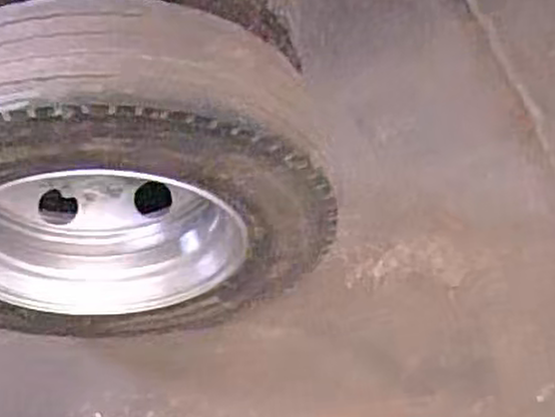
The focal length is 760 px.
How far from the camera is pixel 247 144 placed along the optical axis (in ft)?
3.099

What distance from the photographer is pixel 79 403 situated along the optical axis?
4.550ft

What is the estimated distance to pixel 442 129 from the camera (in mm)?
1802

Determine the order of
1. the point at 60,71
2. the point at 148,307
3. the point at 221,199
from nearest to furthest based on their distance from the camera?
the point at 60,71, the point at 221,199, the point at 148,307

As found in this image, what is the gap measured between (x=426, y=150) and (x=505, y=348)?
43.2 cm

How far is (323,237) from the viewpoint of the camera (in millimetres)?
1179

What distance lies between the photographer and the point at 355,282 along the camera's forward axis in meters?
1.639

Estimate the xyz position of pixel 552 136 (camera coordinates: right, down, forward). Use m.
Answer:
(0.584, -0.164, 1.870)

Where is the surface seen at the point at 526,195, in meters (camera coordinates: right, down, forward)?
(0.517, -0.032, 1.826)

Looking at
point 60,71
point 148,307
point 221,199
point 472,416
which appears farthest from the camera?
point 472,416

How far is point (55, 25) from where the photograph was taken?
2.925 ft

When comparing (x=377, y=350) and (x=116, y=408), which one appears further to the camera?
(x=377, y=350)

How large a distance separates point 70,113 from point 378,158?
38.25 inches

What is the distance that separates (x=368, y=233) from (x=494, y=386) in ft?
1.209

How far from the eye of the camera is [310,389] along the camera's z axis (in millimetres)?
1496

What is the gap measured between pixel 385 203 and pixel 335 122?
205 millimetres

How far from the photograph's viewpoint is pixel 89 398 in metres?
1.390

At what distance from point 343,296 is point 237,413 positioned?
334 millimetres

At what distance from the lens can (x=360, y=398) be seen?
4.965 feet

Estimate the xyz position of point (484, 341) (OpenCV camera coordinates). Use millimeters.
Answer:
(391, 261, 1668)

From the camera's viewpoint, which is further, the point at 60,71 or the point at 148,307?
the point at 148,307

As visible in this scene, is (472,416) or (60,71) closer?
(60,71)

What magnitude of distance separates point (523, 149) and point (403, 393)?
637 millimetres
